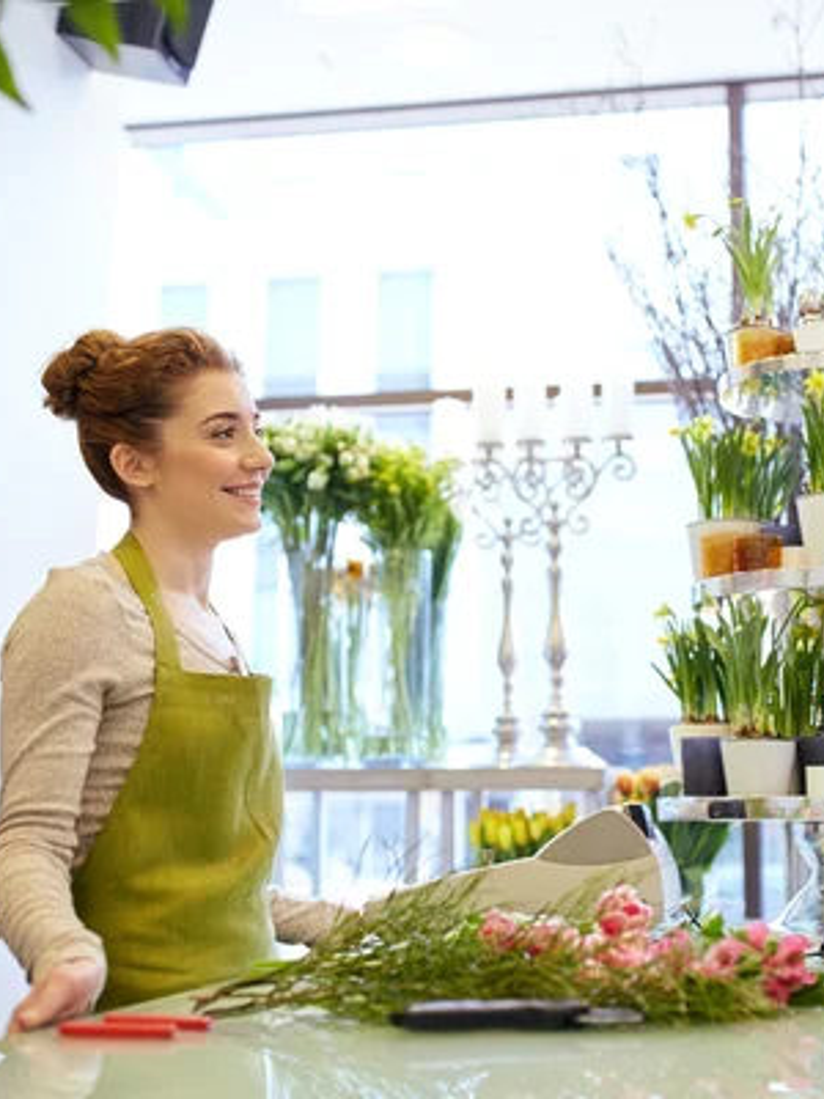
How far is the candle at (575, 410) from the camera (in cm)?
412.5
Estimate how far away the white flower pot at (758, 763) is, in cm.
212.9
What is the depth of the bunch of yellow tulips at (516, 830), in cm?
352.7
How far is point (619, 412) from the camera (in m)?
4.04
